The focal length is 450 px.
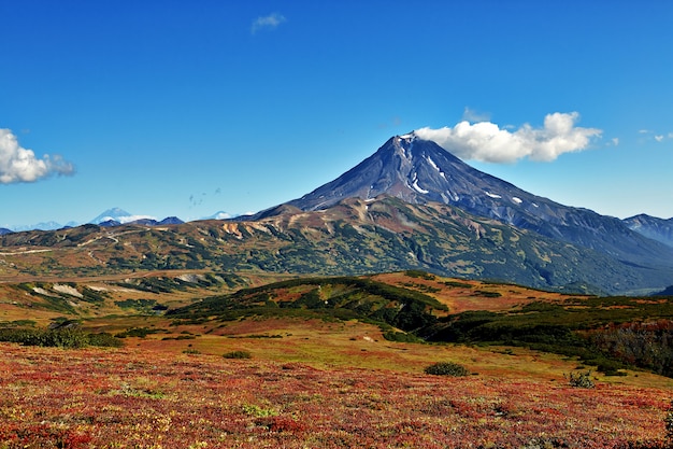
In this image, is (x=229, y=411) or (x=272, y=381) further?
(x=272, y=381)

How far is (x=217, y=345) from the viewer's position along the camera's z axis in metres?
74.1

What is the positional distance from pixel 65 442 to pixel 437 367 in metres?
46.9

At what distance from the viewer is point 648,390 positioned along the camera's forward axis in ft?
151

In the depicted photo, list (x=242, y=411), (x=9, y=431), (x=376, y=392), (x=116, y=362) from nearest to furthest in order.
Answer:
(x=9, y=431) < (x=242, y=411) < (x=376, y=392) < (x=116, y=362)

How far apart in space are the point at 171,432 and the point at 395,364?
4636cm

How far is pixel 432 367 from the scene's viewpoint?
56438 mm

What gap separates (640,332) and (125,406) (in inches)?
3183

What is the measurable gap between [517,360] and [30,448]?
68542 mm

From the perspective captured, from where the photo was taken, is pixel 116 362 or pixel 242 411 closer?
pixel 242 411

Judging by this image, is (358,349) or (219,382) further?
(358,349)

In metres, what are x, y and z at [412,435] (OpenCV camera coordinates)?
(3.44, 9.57, 20.62)

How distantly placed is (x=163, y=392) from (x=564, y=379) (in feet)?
153

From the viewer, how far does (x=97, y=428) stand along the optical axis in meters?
18.2

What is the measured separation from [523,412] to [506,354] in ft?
173

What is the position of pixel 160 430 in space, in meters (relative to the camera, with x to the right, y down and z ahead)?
(-7.27, 8.50, 18.80)

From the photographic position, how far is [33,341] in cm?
5656

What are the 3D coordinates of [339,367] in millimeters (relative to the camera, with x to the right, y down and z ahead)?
(326, 17319, 55031)

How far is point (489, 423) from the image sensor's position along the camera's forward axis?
24.1m

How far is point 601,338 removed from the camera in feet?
260

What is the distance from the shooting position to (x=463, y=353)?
76125 mm

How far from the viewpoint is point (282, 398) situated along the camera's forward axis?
29469mm

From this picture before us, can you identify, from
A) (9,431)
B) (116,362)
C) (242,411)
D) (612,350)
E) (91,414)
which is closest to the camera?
(9,431)
